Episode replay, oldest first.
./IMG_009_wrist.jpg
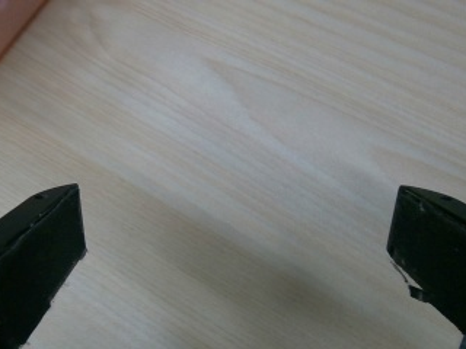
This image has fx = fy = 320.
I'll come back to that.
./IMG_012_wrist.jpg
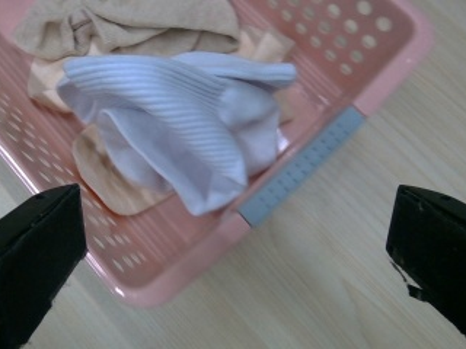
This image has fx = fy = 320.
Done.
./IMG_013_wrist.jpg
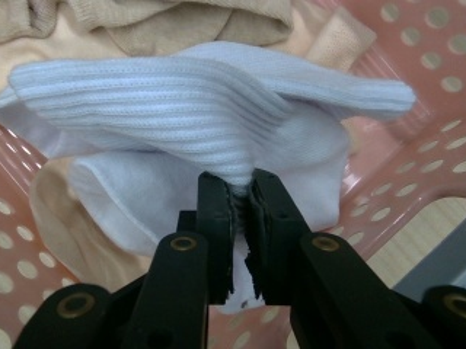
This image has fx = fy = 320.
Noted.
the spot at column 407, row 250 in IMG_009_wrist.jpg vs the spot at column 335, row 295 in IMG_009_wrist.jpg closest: The spot at column 407, row 250 in IMG_009_wrist.jpg
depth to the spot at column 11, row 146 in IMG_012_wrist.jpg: 15 centimetres
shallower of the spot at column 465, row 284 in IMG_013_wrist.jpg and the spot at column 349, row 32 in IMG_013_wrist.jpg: The spot at column 465, row 284 in IMG_013_wrist.jpg
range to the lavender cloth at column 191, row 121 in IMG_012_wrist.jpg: 16 centimetres
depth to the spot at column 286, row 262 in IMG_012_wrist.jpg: 23 centimetres
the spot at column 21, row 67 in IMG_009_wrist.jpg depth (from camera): 15 centimetres
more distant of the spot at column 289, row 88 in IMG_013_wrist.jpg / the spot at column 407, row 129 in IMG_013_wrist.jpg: The spot at column 407, row 129 in IMG_013_wrist.jpg
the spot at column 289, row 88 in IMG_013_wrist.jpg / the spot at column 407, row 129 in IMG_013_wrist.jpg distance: 11 centimetres
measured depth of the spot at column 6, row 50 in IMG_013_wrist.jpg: 15 centimetres
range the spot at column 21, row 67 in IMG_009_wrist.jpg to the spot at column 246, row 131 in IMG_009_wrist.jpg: 12 centimetres
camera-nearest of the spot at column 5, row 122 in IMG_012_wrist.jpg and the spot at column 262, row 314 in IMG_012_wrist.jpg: The spot at column 5, row 122 in IMG_012_wrist.jpg
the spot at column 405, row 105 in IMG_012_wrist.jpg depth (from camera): 26 centimetres
